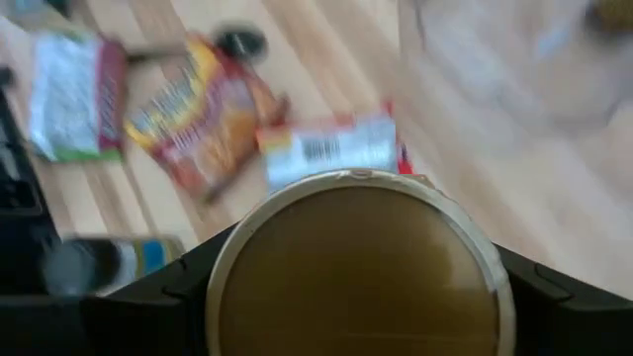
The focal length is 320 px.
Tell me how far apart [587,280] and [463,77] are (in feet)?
0.643

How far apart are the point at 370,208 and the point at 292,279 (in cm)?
2.0

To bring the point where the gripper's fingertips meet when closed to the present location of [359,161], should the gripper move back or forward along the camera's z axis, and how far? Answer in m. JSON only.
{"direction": "forward", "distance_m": 0.150}

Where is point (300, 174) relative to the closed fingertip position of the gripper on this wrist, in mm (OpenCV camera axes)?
(-24, -23, 152)

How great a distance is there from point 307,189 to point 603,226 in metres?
0.306

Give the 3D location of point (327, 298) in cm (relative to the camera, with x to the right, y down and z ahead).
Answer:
(0.2, 2.3, 6.1)

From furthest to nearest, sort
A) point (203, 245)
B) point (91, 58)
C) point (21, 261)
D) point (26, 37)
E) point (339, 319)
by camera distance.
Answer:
point (26, 37) > point (21, 261) > point (91, 58) > point (203, 245) > point (339, 319)

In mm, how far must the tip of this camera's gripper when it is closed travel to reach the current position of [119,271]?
206

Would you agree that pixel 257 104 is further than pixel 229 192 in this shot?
No

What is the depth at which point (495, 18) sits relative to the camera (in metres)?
0.298

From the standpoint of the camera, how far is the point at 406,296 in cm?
6.0

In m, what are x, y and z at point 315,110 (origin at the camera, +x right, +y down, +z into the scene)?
(-0.002, -0.068, 0.316)

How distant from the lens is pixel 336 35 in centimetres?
32.4

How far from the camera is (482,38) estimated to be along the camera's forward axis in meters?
0.298

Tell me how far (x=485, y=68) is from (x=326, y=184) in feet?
0.969

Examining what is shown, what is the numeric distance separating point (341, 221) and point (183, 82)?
28.0cm

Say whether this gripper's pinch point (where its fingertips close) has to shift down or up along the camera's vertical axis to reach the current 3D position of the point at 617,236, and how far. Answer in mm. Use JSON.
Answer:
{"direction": "down", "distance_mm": 27}

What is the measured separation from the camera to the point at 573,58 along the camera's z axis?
281 mm

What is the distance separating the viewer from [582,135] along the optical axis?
27.0cm

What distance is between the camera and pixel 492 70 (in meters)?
0.291

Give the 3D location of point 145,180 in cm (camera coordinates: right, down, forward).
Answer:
(-18.0, 0.1, 33.7)

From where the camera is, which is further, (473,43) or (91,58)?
(91,58)

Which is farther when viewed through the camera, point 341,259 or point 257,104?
point 257,104

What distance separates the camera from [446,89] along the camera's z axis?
0.972 feet

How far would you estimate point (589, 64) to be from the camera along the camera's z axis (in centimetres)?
27.7

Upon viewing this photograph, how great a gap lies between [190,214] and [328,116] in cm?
16.9

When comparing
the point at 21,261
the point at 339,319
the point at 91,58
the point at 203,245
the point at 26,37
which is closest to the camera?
the point at 339,319
